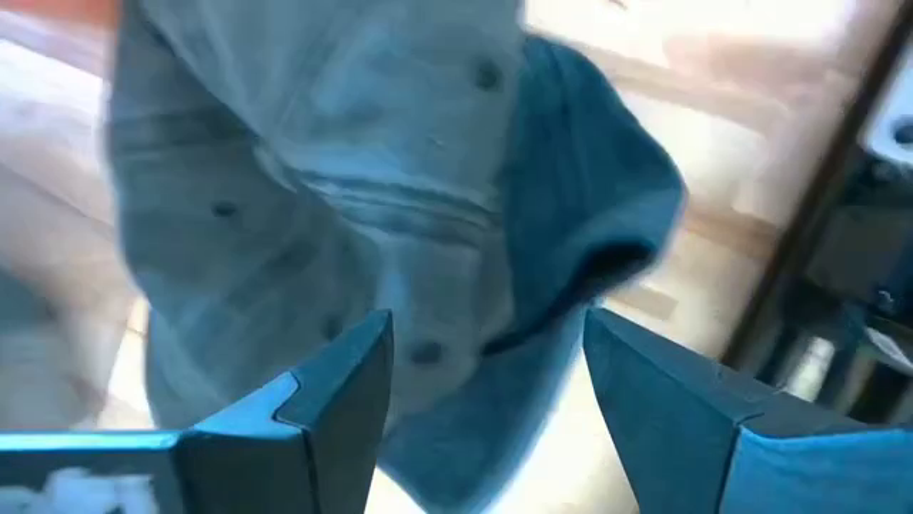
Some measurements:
Question: how far the dark grey cap @ (357,170) from gripper fingers
I need it in meters. Reply in plain English.
Answer: I estimate 0.057 m.

